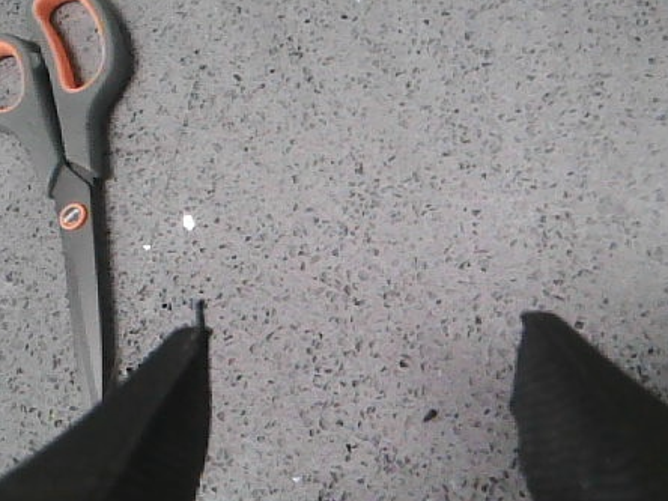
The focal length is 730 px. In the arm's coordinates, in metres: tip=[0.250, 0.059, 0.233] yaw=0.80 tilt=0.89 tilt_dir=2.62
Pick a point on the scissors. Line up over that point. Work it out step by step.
Scissors: pixel (56, 118)
Where the gripper would land: (485, 459)
Offset right in the image ≈ -0.160 m
Offset up in the image ≈ 0.140 m
Image right, in the arm's axes = (cos(yaw), sin(yaw)) = (cos(0.80), sin(0.80)) = (0.697, 0.717)
Image up, in the arm's axes = (-sin(yaw), cos(yaw)) = (-0.717, 0.697)
Move = offset right × image right + offset up × image up = -0.160 × (0.697, 0.717) + 0.140 × (-0.717, 0.697) = (-0.212, -0.017) m
Goal = tip + move = (0.250, 0.059) + (-0.212, -0.017) = (0.038, 0.042) m
Distance to move = √((-0.212)² + (-0.017)²) = 0.213 m
Already lined up (within 0.02 m)? 0.213 ≥ 0.02, so no
